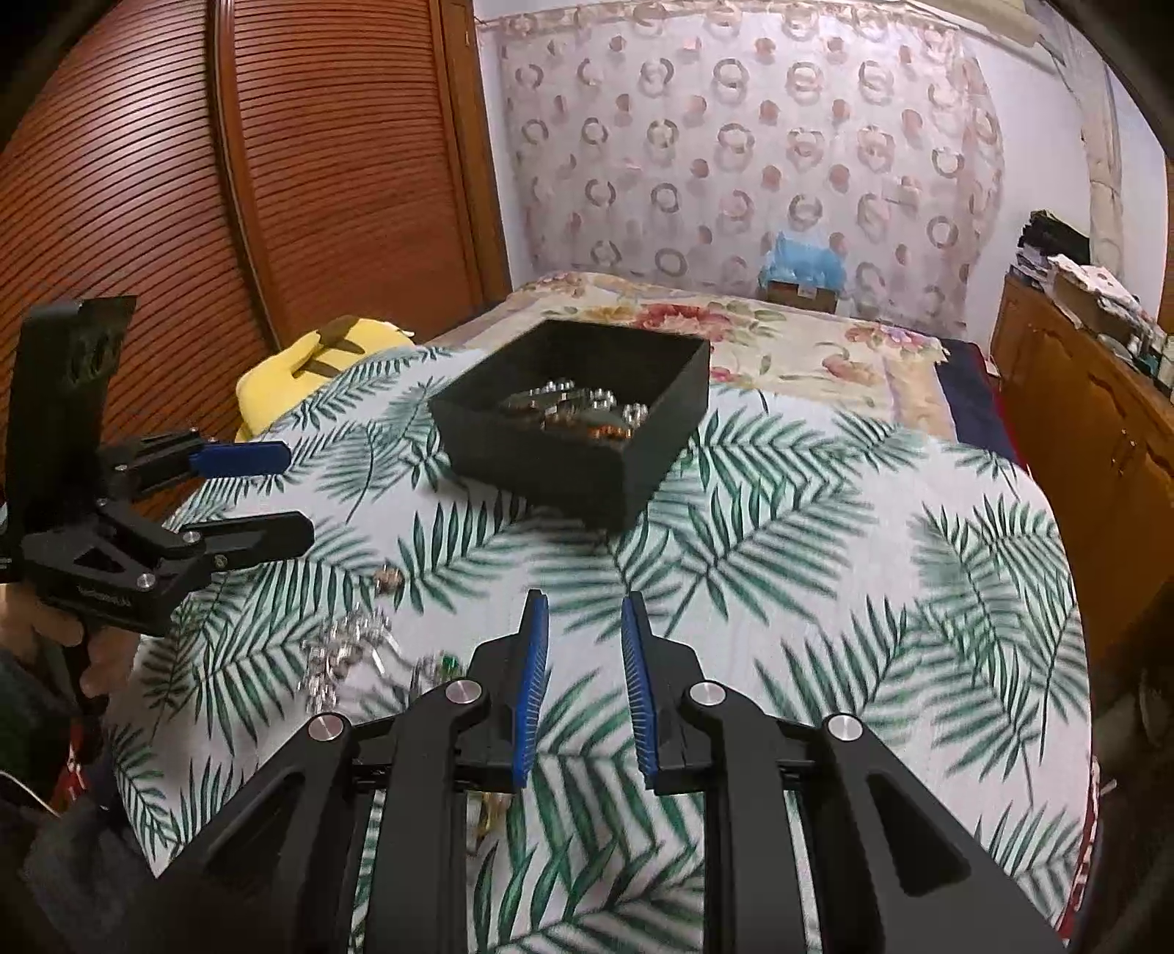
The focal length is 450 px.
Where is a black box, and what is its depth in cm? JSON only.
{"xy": [601, 481], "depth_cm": 21.4}
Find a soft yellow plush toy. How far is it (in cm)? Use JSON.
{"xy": [320, 356], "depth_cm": 66.9}
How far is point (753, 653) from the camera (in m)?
0.174
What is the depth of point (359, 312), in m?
0.957
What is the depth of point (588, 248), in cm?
202.3
